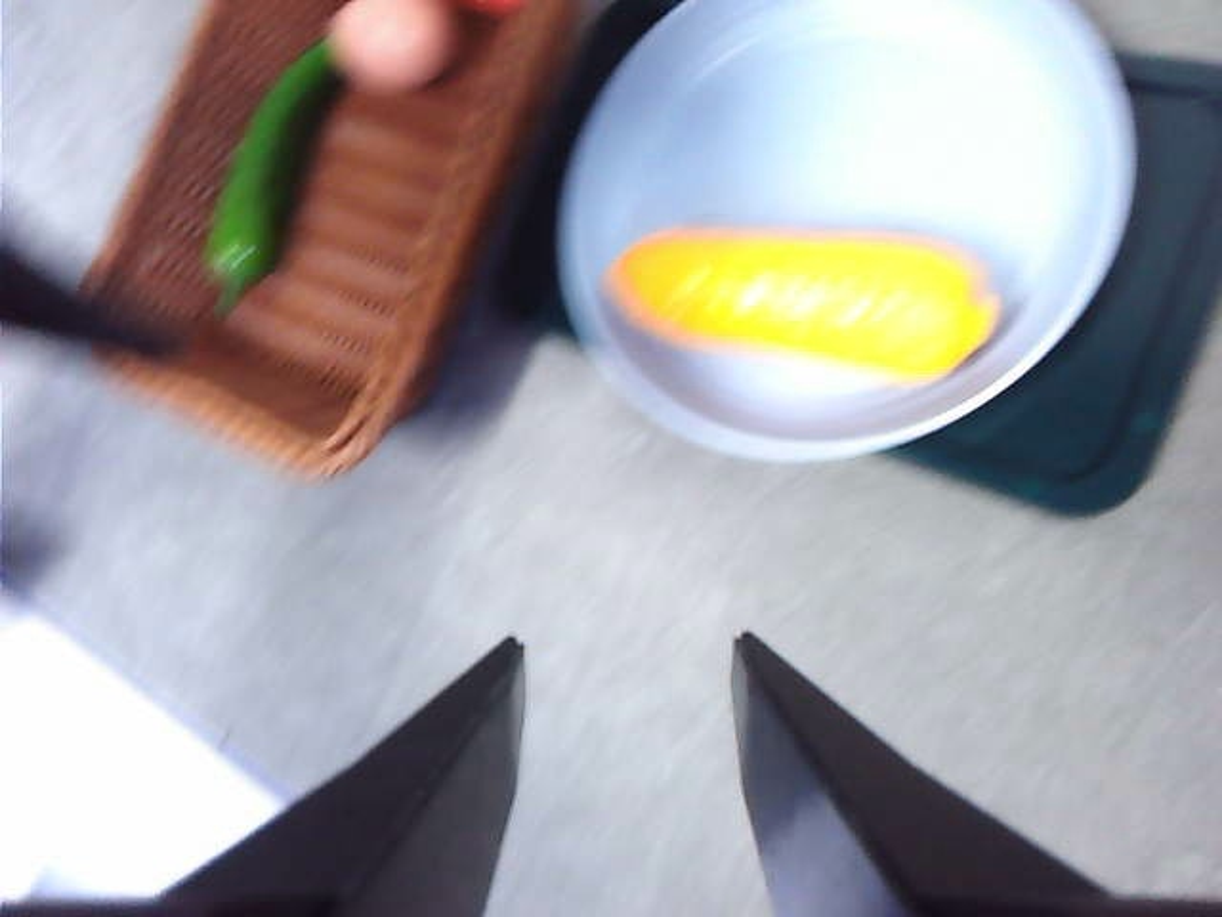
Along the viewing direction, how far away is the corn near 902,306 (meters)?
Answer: Its depth is about 0.281 m.
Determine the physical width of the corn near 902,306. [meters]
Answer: roughly 0.041 m
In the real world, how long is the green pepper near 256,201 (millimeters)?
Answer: Probably 141 mm.
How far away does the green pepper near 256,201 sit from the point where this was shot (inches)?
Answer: 16.5 in, roughly.
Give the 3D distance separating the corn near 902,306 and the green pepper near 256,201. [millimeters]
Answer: About 311 mm, straight-line.
